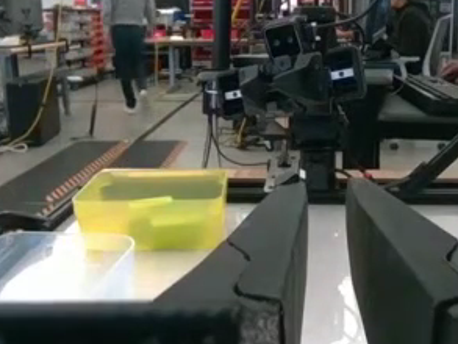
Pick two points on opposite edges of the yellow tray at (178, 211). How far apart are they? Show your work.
Actual size ~ 17.4 cm
Edges: (74, 208), (224, 210)
Size in the image = sqrt((224 - 74)**2 + (210 - 208)**2) = 150 px
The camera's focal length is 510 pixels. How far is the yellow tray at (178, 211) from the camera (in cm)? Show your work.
Distance from the camera = focal length * actual size / size in the image = 510 * 17.4 / 150 = 59.2 cm
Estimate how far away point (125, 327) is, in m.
0.04
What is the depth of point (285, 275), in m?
0.06
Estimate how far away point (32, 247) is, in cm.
53.7
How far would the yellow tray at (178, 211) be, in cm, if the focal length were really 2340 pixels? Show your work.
Distance from the camera = focal length * actual size / size in the image = 2340 * 17.4 / 150 = 271.4 cm
